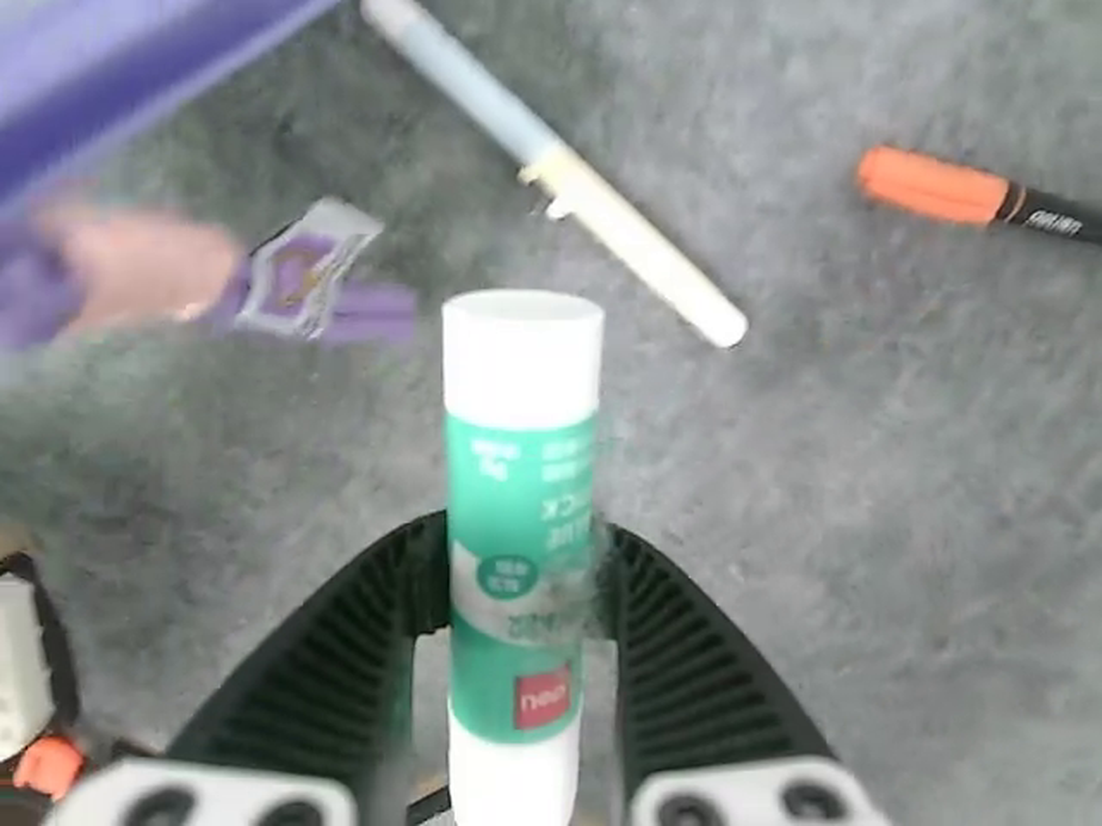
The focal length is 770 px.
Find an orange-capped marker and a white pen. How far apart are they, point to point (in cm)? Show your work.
Orange-capped marker: pixel (963, 191), depth: about 22.7 cm
White pen: pixel (551, 169), depth: about 22.7 cm
Gap across the image: about 12.0 cm
Depth gap = 22.7 - 22.7 = 0.0 cm
Straight-line distance = sqrt(gap across the image^2 + depth gap^2) = sqrt(12.0^2 + 0.0^2) = 12.0 cm
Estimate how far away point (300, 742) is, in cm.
8.3
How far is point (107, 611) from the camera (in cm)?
26.4
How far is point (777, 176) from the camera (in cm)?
23.7
